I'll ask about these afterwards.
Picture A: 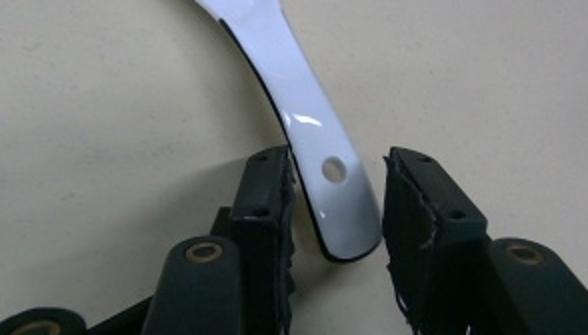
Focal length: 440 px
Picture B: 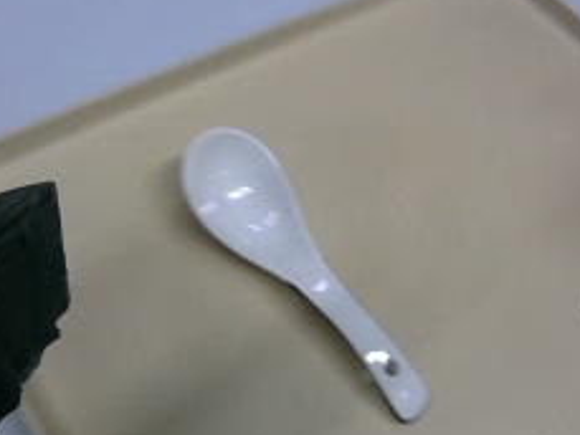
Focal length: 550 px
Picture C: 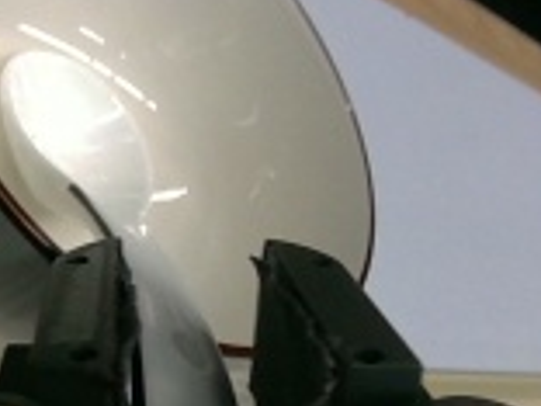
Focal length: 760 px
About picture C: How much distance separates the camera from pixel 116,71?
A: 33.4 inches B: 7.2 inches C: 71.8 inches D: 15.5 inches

B

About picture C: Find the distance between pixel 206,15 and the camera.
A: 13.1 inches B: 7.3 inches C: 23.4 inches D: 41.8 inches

B

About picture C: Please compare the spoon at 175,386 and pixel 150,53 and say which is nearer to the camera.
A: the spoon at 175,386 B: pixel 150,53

A

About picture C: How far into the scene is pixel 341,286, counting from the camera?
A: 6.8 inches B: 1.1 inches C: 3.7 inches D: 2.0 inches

C

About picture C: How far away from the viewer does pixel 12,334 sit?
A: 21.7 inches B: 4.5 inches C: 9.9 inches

B

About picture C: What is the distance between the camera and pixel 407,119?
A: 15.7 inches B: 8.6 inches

A

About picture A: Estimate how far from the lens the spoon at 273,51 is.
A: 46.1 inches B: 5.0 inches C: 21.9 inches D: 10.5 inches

B

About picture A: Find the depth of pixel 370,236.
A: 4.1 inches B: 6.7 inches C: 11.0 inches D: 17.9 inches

A

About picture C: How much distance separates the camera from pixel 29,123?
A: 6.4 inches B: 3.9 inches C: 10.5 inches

A

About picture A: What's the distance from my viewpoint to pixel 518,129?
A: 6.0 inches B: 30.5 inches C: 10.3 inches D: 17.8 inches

A

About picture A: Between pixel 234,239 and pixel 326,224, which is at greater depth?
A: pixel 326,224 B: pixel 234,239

A

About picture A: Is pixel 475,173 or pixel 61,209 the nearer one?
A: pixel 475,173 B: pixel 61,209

B

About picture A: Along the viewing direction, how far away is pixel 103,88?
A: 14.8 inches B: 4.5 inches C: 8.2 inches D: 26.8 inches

B

